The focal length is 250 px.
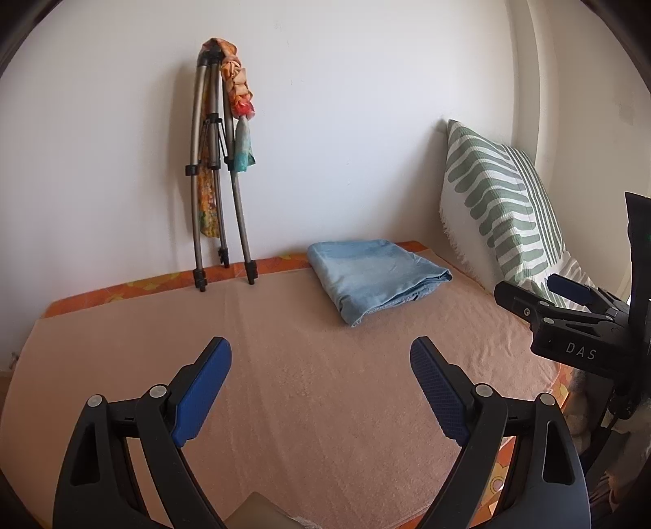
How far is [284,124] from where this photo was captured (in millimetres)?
466

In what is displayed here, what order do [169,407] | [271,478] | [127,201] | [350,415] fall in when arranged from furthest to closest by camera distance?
[127,201]
[350,415]
[271,478]
[169,407]

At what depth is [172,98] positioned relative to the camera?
338 millimetres

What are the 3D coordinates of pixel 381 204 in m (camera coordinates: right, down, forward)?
(0.166, -0.186, 0.663)

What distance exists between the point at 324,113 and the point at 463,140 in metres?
0.398

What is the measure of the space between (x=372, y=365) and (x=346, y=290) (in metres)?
0.140

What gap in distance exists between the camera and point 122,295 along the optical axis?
0.445m

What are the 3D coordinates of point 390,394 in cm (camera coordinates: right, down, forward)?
(9.3, 16.3, 29.5)

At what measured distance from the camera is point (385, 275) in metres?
0.487

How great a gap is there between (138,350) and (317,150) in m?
0.544

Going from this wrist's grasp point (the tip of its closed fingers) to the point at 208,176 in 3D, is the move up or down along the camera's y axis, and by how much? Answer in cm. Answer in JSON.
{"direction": "up", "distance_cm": 22.3}

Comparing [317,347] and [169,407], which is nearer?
[169,407]

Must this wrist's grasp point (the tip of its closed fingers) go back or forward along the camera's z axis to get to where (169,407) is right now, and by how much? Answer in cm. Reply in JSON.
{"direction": "back", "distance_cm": 6.8}

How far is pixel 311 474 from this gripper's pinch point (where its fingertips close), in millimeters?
191

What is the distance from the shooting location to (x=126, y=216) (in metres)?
0.416

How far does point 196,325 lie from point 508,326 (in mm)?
612

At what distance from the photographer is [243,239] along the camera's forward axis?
0.459m

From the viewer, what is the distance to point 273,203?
0.558 meters

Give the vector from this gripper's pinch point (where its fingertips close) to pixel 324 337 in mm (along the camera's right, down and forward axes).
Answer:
(6, 69, 255)

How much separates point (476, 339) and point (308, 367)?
305 millimetres

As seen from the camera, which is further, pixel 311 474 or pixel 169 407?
pixel 311 474

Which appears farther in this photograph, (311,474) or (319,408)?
(319,408)

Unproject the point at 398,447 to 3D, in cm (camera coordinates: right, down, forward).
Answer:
(8.9, 20.2, 22.8)

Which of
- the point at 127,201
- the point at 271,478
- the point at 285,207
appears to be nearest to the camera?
the point at 271,478

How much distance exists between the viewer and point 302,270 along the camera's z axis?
565 millimetres

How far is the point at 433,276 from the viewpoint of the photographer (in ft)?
1.497

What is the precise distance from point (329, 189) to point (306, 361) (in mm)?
413
